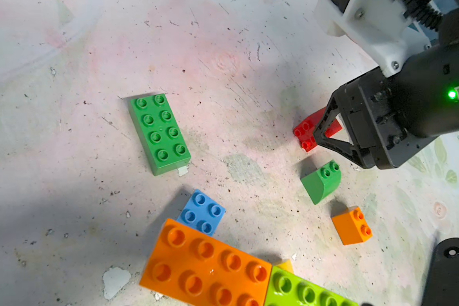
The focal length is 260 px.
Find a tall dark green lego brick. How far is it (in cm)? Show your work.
Location: (320, 182)
Endpoints: (307, 192), (340, 171)
Size in the image = sqrt((340 - 307)^2 + (192 - 171)^2) = 39 px
Physical size: about 4.1 cm
Depth = focal length * physical size / size in the image = 260 * 4.1 / 39 = 27.3 cm
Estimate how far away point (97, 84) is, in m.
0.240
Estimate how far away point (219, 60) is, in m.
0.309
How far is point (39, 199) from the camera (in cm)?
19.4
